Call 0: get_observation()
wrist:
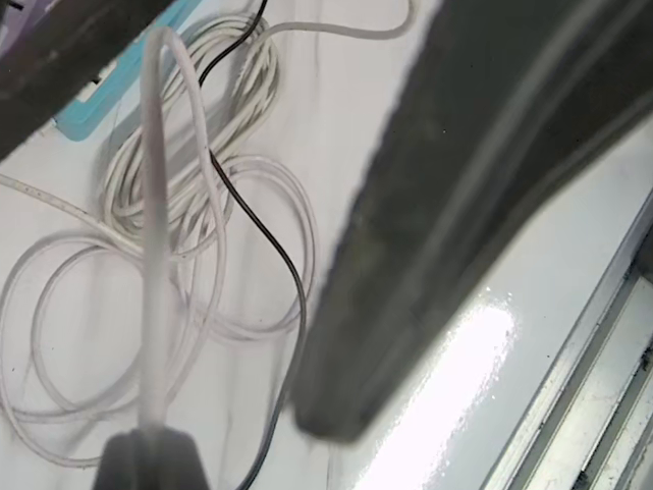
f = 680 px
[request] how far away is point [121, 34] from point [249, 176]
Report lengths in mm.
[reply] I get 333 millimetres.
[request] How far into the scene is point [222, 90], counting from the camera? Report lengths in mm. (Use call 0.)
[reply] About 443 millimetres from the camera.
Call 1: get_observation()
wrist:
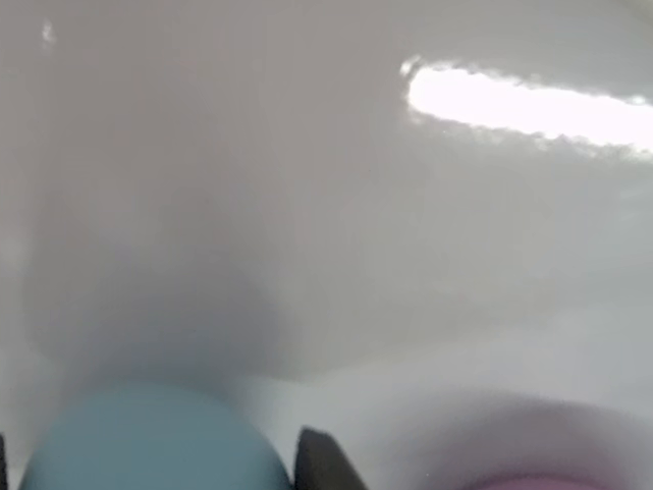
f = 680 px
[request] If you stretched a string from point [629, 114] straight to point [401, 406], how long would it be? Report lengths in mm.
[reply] Around 54 millimetres, point to point.
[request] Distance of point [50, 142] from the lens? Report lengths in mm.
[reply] Roughly 80 millimetres from the viewpoint.
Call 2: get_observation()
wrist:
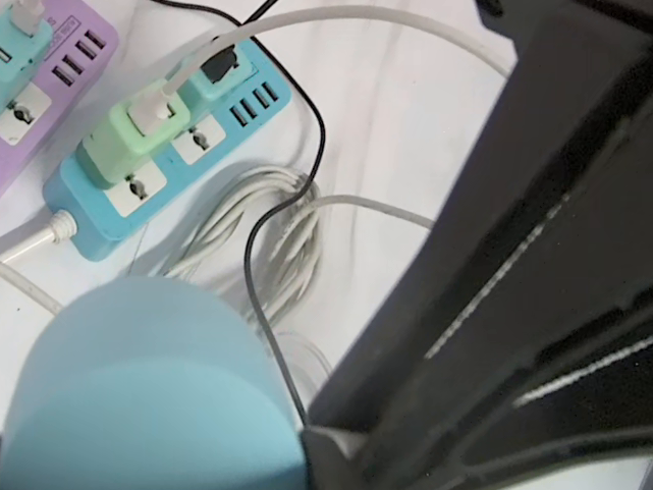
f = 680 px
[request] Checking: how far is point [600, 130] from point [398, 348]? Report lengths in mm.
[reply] Looks like 43 millimetres.
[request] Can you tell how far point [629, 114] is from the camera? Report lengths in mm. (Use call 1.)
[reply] Looks like 85 millimetres.
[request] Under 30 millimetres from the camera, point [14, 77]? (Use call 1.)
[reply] No
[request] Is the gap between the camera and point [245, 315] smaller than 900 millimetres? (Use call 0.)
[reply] Yes
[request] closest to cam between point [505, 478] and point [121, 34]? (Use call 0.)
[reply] Point [121, 34] is nearer.
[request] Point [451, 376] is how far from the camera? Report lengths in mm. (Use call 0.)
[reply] Close to 460 millimetres.
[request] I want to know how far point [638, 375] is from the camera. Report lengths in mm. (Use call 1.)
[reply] It's 116 millimetres away.
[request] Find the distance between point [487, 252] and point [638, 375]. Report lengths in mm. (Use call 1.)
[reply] roughly 32 millimetres
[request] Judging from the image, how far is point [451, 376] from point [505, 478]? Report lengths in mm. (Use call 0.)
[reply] Straight line: 56 millimetres.
